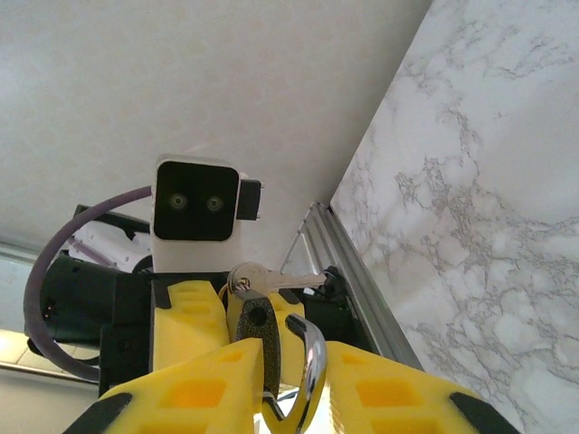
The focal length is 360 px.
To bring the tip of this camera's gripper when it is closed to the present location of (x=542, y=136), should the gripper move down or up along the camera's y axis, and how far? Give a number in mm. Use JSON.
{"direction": "up", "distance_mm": 100}

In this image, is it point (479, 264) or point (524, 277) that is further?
point (479, 264)

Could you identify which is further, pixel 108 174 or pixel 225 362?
pixel 108 174

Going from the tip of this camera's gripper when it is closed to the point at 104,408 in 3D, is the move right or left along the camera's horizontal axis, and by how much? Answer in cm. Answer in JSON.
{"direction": "left", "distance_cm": 3.2}

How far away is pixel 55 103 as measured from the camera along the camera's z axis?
1.912ft

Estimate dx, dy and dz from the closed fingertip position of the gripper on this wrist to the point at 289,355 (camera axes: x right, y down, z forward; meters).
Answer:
(-0.001, 0.008, 0.022)

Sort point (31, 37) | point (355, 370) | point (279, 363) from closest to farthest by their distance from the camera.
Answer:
point (355, 370)
point (279, 363)
point (31, 37)

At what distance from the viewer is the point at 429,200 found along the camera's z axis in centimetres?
38.0

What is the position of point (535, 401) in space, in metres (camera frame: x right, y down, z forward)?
(0.152, 0.113, 0.219)

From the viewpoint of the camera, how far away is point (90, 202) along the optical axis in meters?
0.67

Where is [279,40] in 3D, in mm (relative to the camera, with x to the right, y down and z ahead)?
(-17, -296, 583)

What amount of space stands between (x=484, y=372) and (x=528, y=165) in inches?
6.35

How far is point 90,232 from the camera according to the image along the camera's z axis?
439mm

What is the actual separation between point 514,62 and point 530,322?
0.24m

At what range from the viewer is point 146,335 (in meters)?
0.17

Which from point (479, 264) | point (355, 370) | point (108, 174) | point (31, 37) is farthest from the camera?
point (108, 174)

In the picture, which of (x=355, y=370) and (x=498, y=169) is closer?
(x=355, y=370)

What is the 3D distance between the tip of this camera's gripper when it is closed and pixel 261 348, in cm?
1.2

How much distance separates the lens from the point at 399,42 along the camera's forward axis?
1.988ft

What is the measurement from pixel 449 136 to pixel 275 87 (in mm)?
336

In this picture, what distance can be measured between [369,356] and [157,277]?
125 millimetres

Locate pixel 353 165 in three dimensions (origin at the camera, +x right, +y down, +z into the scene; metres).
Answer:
(0.107, -0.091, 0.598)

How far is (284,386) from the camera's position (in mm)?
111

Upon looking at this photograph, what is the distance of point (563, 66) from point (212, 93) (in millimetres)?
488

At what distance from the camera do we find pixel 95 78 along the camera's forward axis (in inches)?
22.53

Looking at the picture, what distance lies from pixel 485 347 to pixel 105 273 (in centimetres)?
28.0

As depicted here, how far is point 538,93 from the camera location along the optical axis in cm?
29.0
